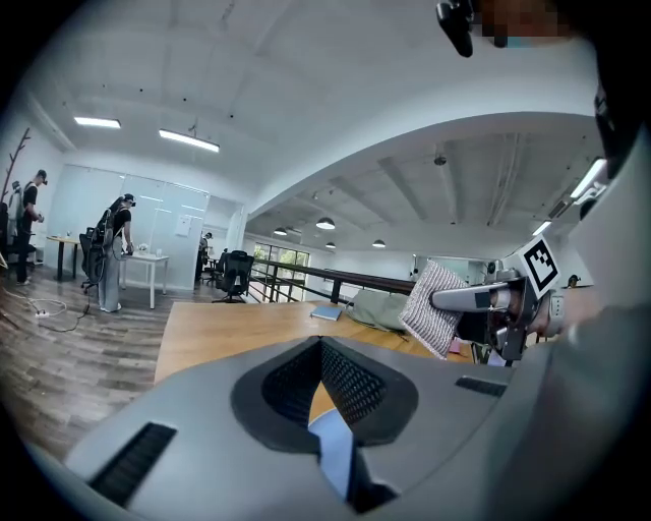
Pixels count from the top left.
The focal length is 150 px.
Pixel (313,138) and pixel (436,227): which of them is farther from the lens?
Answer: Pixel (436,227)
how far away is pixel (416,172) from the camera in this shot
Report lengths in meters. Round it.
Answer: About 3.1 m
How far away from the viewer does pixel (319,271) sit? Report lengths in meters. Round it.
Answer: About 1.5 m
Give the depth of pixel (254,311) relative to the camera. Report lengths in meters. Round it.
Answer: About 0.7 m
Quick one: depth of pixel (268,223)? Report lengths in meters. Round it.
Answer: About 6.1 m
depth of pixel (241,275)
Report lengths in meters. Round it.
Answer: About 2.4 m
